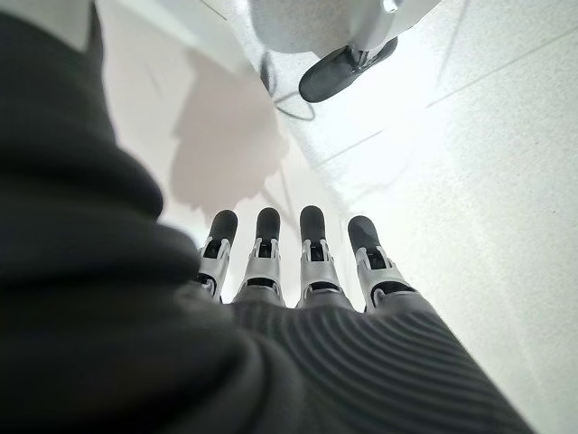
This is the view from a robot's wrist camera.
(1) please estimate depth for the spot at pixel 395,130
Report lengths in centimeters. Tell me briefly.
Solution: Roughly 51.8cm from the viewpoint.
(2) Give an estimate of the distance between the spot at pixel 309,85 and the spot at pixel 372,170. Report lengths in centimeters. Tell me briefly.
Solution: Close to 20.9cm.
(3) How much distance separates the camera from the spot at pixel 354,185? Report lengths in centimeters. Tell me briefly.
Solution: It's roughly 57.0cm from the lens.
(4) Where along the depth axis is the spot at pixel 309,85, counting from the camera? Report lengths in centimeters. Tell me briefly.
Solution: About 50.1cm from the camera.
